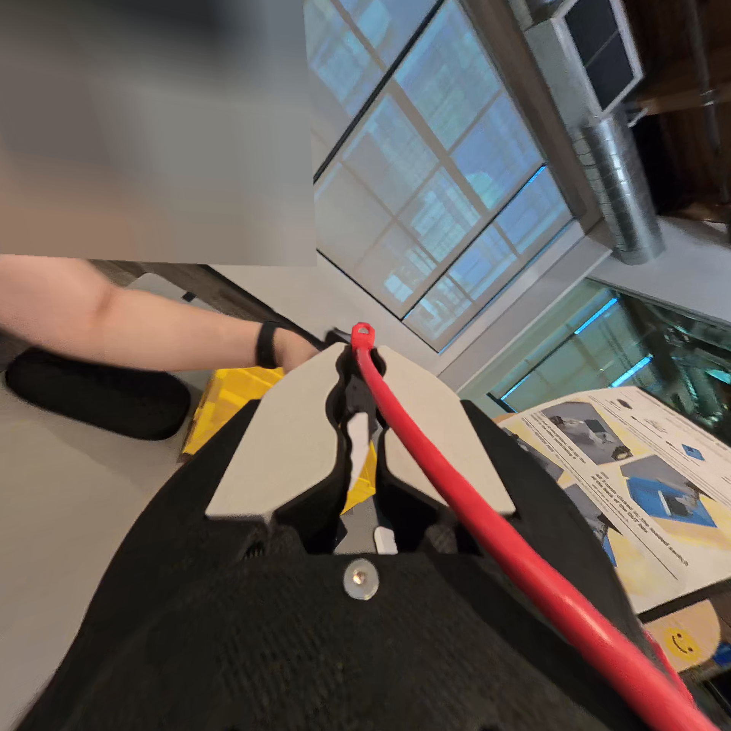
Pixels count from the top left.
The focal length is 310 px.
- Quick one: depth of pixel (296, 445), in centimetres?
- Estimated at 8.0 centimetres.
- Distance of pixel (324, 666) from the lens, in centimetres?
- Around 4.1 centimetres.
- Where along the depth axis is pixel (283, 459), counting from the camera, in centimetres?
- 7.6 centimetres from the camera.
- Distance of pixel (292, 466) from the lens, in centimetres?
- 7.4 centimetres or so.
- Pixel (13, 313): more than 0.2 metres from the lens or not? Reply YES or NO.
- YES
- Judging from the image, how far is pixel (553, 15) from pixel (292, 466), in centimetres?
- Straight line: 272.2 centimetres.
